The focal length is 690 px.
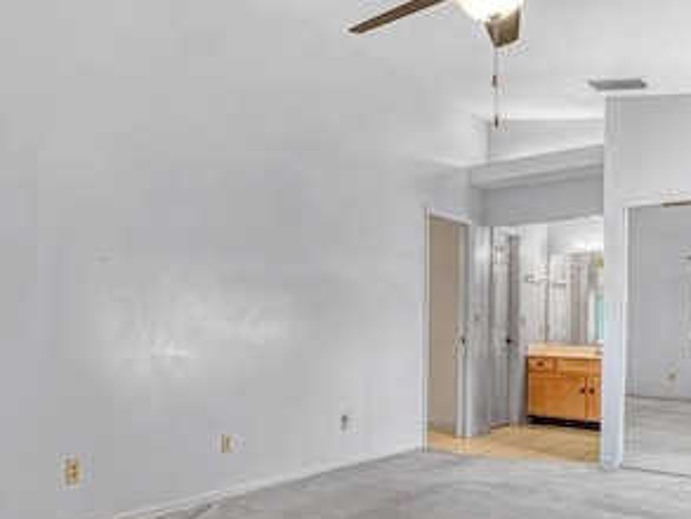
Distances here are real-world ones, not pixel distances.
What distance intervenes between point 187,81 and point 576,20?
2.43m

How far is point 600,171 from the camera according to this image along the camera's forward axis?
689cm

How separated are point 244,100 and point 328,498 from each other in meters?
2.54

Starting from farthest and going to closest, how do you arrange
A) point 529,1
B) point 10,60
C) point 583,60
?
1. point 583,60
2. point 529,1
3. point 10,60

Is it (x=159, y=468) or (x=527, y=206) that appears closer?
(x=159, y=468)

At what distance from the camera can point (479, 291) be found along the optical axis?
23.7 feet

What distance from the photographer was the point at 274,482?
176 inches

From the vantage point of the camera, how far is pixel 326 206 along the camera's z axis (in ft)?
16.8

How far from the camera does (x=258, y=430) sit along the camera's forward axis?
14.4 ft

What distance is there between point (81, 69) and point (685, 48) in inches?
150

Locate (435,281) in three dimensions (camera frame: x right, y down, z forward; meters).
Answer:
(0.85, 0.26, 7.49)

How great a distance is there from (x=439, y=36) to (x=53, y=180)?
3.05 m

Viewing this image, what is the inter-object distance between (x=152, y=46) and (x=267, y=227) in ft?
4.43

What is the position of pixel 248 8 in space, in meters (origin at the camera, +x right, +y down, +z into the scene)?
(-0.65, -1.58, 4.51)

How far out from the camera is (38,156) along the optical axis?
311 cm

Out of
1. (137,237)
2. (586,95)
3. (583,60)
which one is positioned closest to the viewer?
(137,237)

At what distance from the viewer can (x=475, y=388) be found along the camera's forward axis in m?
7.11

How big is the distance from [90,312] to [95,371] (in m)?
0.30

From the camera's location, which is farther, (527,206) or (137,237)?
(527,206)

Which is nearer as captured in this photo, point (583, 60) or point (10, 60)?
point (10, 60)

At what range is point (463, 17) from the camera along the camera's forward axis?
4848mm

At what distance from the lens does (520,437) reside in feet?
23.5

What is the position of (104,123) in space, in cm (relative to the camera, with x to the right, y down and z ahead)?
(-124, -69, 345)
